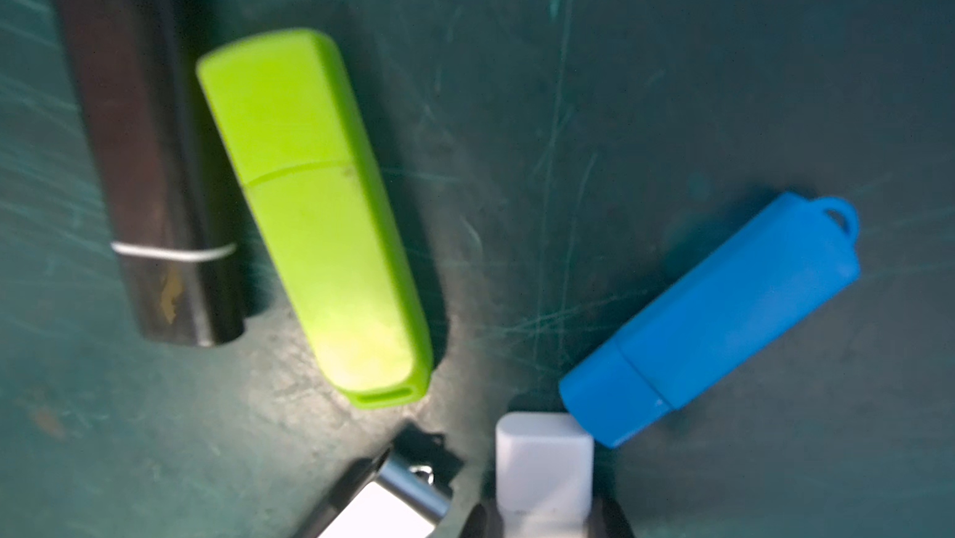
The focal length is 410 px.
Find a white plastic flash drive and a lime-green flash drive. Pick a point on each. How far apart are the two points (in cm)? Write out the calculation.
White plastic flash drive: at (542, 442), depth: about 8.2 cm
Lime-green flash drive: at (275, 79), depth: about 6.0 cm
Gap in the image plane: about 6.8 cm
Depth gap = 8.2 - 6.0 = 2.2 cm
Total distance = sqrt(gap in the image plane^2 + depth gap^2) = sqrt(6.8^2 + 2.2^2) = 7.1 cm
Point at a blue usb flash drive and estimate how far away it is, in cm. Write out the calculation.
Pixel: (784, 262)
Opposite edges: (685, 275), (746, 358)
Span in the image = sqrt((746 - 685)^2 + (358 - 275)^2) = 103 px
Physical span: about 1.7 cm
Depth = focal length * physical span / span in the image = 410 * 1.7 / 103 = 6.8 cm
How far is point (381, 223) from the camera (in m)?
0.069
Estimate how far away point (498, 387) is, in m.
0.086
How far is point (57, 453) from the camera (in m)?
0.096
